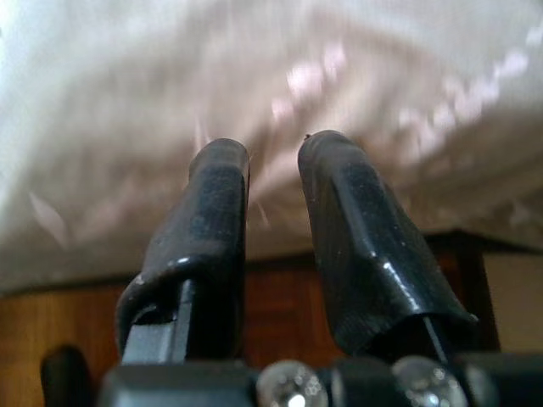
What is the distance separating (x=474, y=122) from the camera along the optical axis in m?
0.161

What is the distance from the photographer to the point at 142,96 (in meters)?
0.146

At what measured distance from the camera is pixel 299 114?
15.8cm

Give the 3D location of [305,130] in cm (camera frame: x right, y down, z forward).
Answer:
(1.4, -3.3, 15.9)

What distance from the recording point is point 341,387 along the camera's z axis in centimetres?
5.2

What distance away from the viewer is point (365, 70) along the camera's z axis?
158 mm

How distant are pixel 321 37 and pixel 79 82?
0.361 ft

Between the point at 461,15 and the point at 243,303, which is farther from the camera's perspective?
the point at 461,15

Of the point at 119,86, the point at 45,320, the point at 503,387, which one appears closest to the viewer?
the point at 503,387

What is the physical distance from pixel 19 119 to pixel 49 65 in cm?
3.2

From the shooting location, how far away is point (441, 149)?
6.63 inches

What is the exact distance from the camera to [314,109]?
0.518ft

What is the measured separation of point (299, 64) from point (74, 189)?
0.397ft

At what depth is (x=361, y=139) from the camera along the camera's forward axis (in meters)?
0.162

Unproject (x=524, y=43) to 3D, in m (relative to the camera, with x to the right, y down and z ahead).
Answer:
(0.115, -0.073, 0.156)

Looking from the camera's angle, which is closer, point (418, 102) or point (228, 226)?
point (228, 226)

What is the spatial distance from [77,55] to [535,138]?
21.6 centimetres

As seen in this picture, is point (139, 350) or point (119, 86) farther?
point (119, 86)

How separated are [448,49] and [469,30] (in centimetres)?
1.3

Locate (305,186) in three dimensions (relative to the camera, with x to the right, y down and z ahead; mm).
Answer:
(10, -5, 113)

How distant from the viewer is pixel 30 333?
2.085ft

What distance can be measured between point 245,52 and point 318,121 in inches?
1.81

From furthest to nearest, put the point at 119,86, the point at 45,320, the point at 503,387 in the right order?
the point at 45,320 > the point at 119,86 > the point at 503,387
